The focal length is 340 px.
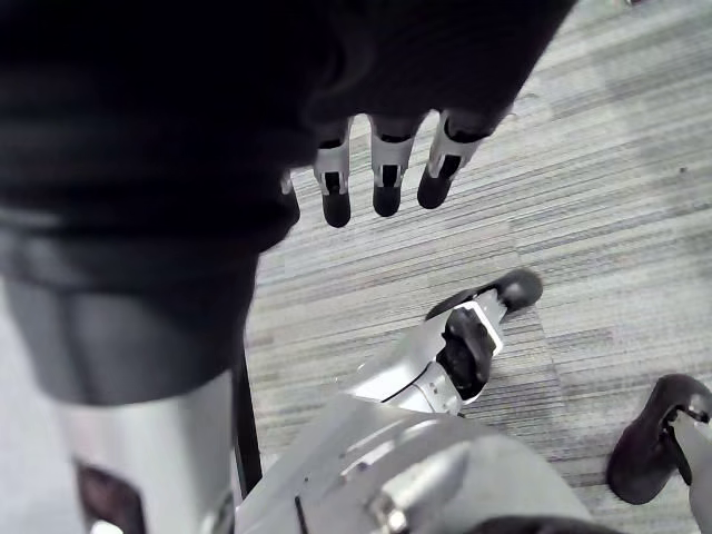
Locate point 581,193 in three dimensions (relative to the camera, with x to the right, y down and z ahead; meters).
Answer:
(0.391, -0.144, 0.563)

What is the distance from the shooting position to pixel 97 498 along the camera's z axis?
0.079m

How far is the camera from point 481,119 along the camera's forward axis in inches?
3.53

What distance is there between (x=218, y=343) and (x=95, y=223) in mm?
28

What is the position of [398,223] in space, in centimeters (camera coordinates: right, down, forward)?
(10.3, -11.0, 66.0)

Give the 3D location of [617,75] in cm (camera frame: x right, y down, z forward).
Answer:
(46.3, -34.8, 57.0)

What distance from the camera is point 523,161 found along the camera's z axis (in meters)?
0.598

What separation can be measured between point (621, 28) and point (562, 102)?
16.5cm

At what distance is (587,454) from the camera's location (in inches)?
20.04

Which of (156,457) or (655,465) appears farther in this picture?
(655,465)

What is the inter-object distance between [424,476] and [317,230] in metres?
0.636

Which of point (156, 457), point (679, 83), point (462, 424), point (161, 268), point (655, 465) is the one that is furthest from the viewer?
point (679, 83)

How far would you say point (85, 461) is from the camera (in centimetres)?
7.6

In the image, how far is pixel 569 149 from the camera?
0.578 metres

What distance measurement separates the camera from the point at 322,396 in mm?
656

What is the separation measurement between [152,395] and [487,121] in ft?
0.350

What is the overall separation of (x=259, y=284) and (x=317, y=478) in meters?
0.635

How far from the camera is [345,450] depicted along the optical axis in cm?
14.8

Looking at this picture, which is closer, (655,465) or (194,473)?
(194,473)

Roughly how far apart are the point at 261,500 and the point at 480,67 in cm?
16.8

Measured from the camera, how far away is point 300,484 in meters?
0.142

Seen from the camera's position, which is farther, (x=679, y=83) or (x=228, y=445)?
(x=679, y=83)

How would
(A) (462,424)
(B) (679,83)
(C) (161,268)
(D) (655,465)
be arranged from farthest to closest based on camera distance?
(B) (679,83) → (D) (655,465) → (A) (462,424) → (C) (161,268)
